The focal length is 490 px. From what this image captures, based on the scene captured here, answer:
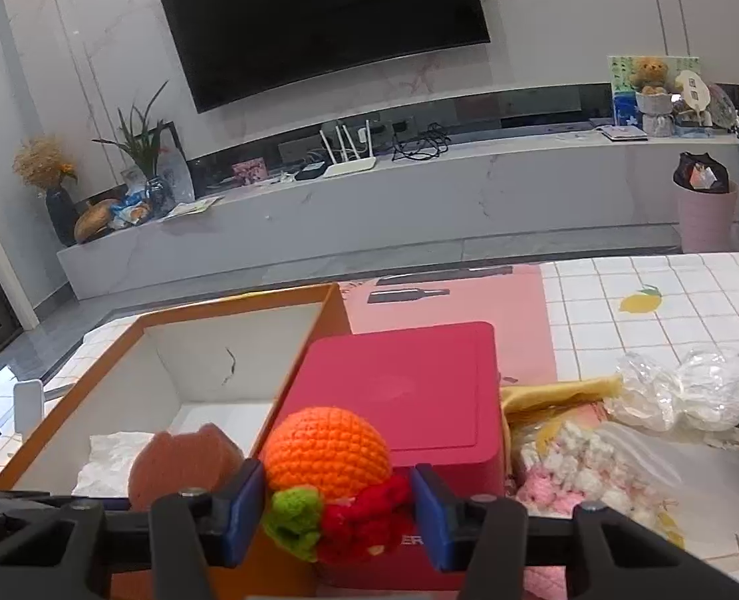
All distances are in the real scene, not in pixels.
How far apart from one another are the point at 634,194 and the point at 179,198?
190.1 cm

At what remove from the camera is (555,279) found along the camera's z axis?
556 mm

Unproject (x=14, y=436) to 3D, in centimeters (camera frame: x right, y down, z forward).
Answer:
(-47.8, 17.1, 53.1)

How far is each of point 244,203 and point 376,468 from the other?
1.91m

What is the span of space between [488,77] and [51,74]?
6.999 ft

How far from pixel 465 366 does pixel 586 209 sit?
1569 millimetres

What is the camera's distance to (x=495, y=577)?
63 mm

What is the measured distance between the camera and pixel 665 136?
1.50 meters

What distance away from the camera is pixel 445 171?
168.9cm

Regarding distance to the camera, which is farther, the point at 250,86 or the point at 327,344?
the point at 250,86

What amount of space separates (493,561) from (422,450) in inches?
6.13

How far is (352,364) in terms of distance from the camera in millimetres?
294

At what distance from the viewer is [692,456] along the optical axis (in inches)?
11.55

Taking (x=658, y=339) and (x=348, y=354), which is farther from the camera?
(x=658, y=339)

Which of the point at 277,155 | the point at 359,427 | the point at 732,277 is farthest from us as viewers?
the point at 277,155

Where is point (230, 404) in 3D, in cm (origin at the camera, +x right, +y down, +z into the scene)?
(-13.9, 10.3, 47.9)

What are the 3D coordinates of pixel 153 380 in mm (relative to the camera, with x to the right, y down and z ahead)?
(-214, 76, 458)

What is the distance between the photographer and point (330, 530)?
113mm

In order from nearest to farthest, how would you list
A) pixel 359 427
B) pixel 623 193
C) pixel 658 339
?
1. pixel 359 427
2. pixel 658 339
3. pixel 623 193

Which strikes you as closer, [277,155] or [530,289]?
[530,289]

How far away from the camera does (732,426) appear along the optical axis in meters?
0.27

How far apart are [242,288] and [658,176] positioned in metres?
1.59

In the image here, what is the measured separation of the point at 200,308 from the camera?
17.37 inches
